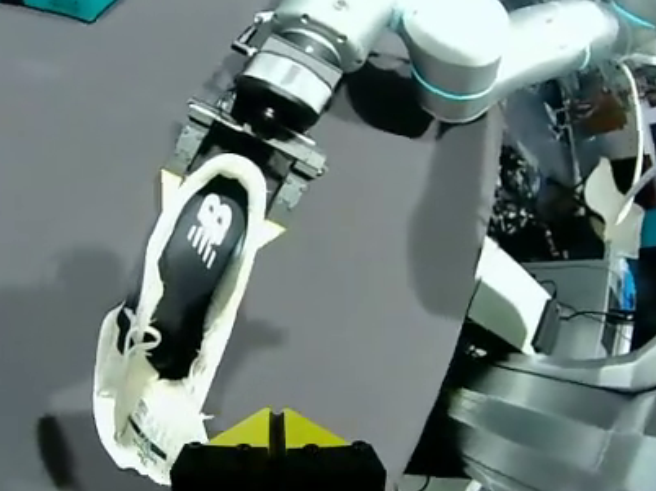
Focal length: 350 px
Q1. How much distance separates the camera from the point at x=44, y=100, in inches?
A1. 9.9 in from the camera.

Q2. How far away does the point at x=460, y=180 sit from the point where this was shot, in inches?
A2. The point at x=460, y=180 sits about 19.0 in away.

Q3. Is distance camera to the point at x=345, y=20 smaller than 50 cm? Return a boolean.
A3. true

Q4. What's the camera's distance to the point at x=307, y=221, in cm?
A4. About 37.0 cm from the camera.

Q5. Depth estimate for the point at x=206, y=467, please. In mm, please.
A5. The depth is 67 mm.

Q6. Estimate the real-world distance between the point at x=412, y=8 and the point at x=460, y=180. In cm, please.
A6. About 28.3 cm, straight-line.

